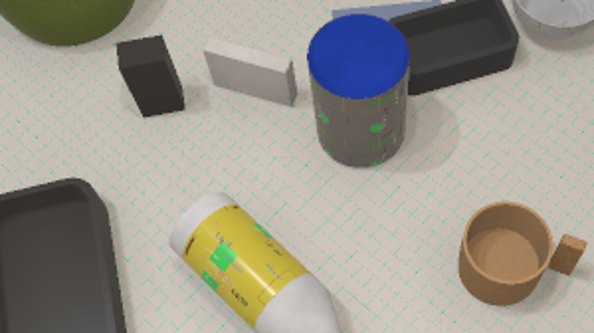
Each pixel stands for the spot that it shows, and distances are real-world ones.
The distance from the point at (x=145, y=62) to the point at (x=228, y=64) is 2.7 inches.
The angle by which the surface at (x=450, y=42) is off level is 0°.
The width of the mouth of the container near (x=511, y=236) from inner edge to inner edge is 2.4 inches.
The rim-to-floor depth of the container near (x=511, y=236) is 1.7 inches.
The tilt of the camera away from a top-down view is 29°.
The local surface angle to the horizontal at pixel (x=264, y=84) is 90°.
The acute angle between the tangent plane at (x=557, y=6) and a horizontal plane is 1°.
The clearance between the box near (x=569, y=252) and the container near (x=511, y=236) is 0.2 inches.
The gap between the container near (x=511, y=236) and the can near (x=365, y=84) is 3.7 inches.
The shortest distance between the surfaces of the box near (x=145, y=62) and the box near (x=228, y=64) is 1.1 inches.
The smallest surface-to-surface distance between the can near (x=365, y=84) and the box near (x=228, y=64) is 1.1 inches.
